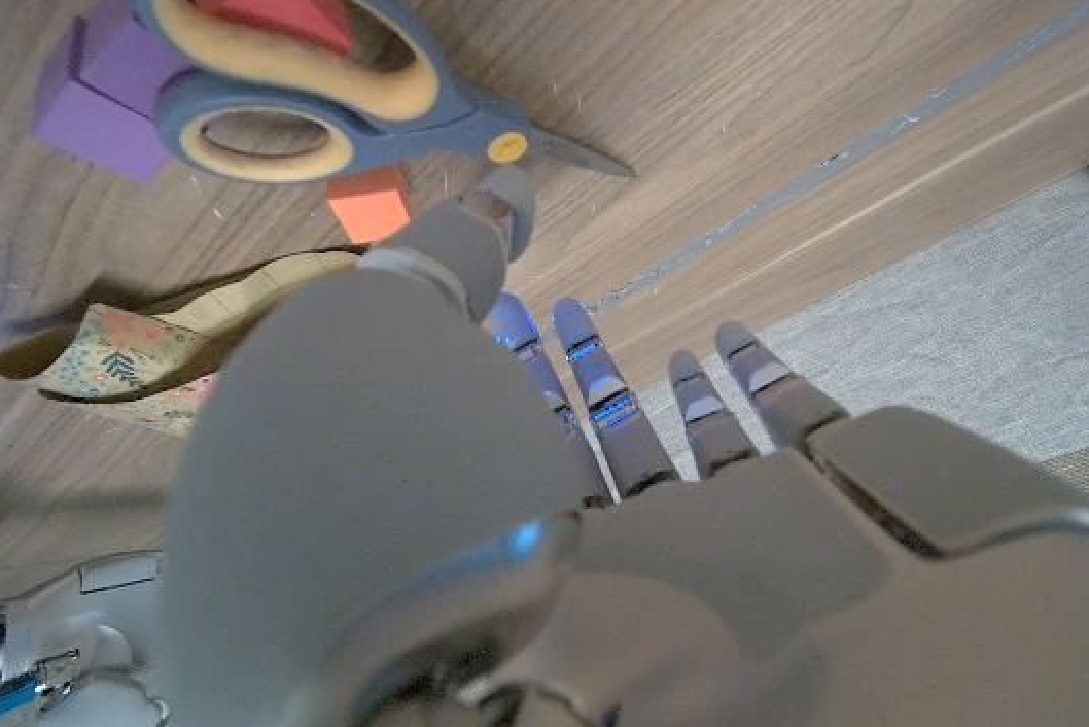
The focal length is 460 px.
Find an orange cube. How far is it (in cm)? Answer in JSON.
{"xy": [367, 202], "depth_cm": 19.4}
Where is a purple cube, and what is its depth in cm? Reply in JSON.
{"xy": [103, 120], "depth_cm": 13.6}
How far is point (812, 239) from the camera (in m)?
0.412
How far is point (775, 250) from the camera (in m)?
0.407
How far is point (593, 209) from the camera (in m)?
0.281
